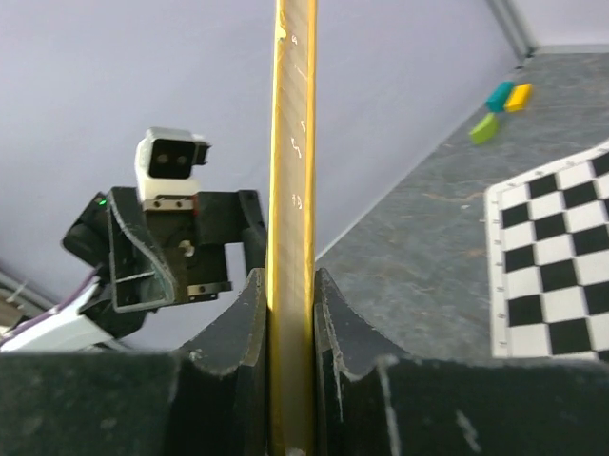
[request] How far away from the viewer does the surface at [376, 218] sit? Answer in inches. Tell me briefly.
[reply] From the viewpoint of this photo, the surface at [376, 218] is 30.0 inches away.
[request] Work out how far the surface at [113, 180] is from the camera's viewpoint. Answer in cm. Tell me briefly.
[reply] Relative to the camera, the surface at [113, 180] sits at a depth of 72.7 centimeters.
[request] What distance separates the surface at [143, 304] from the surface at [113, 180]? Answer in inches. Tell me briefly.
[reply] A string stretched from the surface at [143, 304] to the surface at [113, 180] would measure 19.9 inches.
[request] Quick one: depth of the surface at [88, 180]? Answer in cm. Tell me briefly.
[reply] The depth of the surface at [88, 180] is 71.7 centimeters.
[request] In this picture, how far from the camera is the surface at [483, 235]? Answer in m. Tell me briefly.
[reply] From the lens, the surface at [483, 235] is about 0.557 meters away.
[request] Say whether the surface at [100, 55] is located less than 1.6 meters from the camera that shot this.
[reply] Yes
